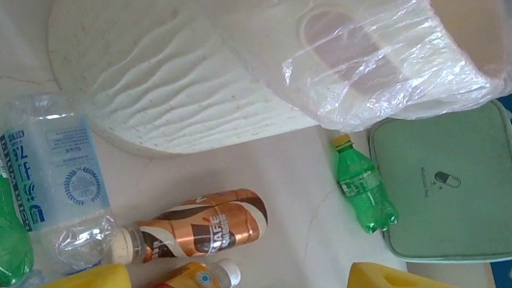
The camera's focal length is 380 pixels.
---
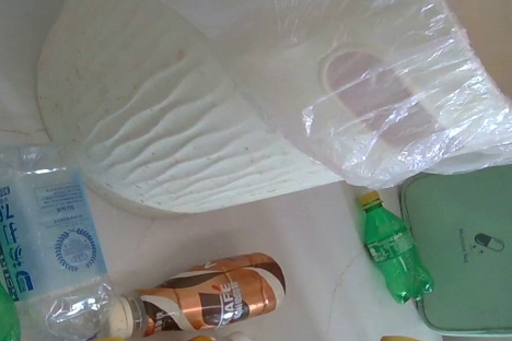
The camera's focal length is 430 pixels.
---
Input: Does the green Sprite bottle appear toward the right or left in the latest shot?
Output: Right
